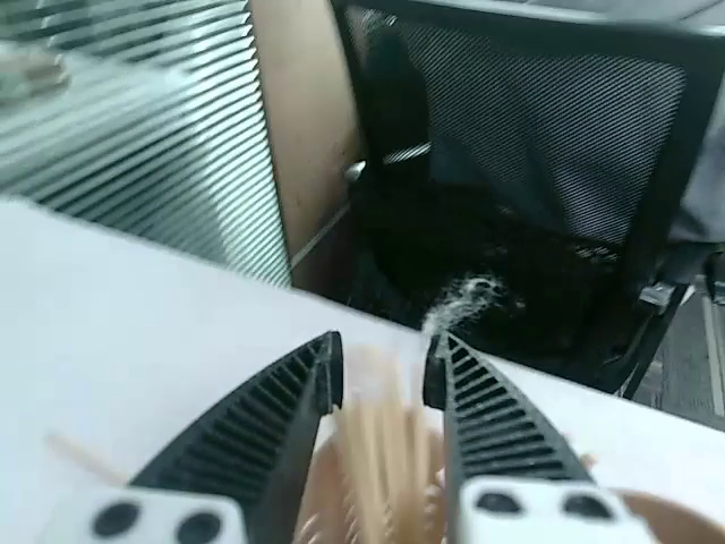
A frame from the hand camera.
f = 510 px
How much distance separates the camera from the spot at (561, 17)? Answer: Approx. 484mm
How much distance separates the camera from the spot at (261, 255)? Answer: Approx. 1055mm
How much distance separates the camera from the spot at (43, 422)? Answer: Approx. 369mm
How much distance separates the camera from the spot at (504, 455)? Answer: Approx. 89mm
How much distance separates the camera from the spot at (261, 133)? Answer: Approx. 931mm
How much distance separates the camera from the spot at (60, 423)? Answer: Approx. 369mm
